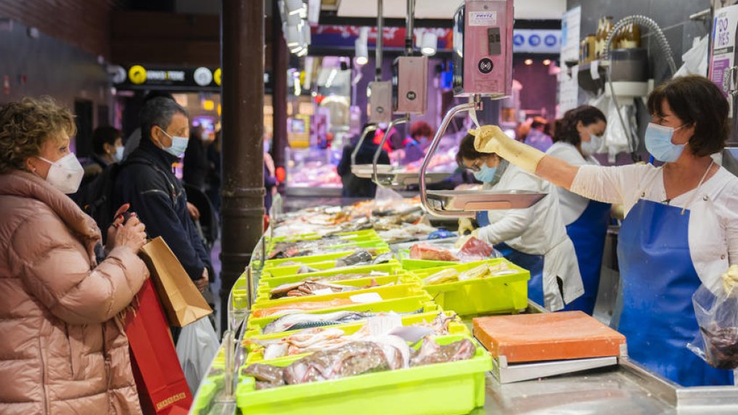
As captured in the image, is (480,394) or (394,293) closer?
(480,394)

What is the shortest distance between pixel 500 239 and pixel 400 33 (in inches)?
352

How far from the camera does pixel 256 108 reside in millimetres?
4677

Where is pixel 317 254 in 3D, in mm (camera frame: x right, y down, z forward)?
(-256, 232, 3716)

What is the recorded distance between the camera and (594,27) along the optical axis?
23.1ft

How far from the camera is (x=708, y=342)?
243cm

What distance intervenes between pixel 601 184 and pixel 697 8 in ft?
9.28

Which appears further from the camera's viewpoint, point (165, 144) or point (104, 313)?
point (165, 144)

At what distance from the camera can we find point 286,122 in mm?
13558

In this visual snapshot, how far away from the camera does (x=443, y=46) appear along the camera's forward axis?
41.8 ft

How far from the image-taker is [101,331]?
8.91ft

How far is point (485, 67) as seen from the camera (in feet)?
7.93

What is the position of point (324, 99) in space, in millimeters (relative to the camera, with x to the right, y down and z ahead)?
(-803, -1924, 13359)

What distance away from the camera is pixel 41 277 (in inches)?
97.7

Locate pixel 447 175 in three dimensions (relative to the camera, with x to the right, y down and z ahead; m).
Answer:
(0.59, -0.24, 5.62)

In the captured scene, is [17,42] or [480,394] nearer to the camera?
[480,394]

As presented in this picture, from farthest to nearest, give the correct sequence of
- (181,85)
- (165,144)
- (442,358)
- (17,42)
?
(181,85)
(17,42)
(165,144)
(442,358)

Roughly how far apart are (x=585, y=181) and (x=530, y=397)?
1.24 metres

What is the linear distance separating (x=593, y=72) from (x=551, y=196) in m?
1.91

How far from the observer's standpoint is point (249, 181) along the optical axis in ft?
15.4

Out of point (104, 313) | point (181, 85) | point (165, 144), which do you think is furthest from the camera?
point (181, 85)

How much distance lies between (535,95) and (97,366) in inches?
460

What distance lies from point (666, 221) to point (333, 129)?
10.7 metres
